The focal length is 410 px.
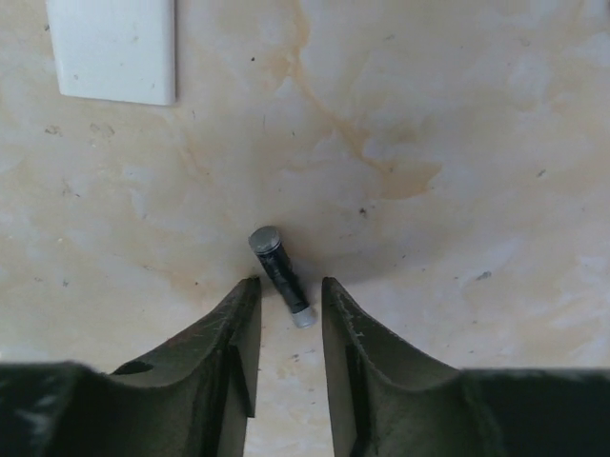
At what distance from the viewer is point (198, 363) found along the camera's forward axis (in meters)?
0.075

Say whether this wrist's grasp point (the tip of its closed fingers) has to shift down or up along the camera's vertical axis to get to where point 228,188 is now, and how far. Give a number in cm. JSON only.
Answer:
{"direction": "up", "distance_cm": 3.4}

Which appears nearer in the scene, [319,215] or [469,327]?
[319,215]

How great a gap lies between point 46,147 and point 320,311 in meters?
0.107

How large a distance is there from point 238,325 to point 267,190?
0.152ft

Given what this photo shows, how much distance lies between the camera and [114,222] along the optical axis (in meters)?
0.130

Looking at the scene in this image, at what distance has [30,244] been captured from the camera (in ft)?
0.428

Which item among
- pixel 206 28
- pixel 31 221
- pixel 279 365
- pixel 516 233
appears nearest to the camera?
pixel 206 28

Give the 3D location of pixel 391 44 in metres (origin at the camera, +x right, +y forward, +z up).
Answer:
(0.023, 0.111, 0.050)

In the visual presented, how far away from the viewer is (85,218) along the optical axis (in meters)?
0.128

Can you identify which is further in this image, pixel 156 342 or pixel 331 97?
pixel 156 342

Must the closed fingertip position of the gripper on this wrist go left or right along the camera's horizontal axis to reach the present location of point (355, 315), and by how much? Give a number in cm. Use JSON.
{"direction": "right", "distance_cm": 1.9}

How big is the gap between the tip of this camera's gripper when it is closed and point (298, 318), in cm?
1.6

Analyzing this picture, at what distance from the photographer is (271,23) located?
0.343ft

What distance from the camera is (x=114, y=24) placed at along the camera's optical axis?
0.325 ft

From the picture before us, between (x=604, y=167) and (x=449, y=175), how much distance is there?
5.5 centimetres

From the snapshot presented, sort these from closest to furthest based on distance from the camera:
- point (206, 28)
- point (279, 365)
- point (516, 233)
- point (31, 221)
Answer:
point (206, 28) → point (31, 221) → point (516, 233) → point (279, 365)

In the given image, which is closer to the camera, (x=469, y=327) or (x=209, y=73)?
(x=209, y=73)

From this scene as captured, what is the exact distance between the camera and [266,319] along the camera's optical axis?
0.161m

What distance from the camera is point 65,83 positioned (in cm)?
10.3

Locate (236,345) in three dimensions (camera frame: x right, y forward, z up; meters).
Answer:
(-0.015, 0.090, -0.026)

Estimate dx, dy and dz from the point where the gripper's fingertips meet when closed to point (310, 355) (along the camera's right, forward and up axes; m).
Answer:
(0.008, 0.026, -0.033)

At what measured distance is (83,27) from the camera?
0.322 feet

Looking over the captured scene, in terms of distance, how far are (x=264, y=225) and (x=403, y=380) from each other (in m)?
0.081

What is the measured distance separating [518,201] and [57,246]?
156 mm

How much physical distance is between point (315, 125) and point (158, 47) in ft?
0.152

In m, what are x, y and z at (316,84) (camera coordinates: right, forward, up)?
(0.003, 0.114, 0.040)
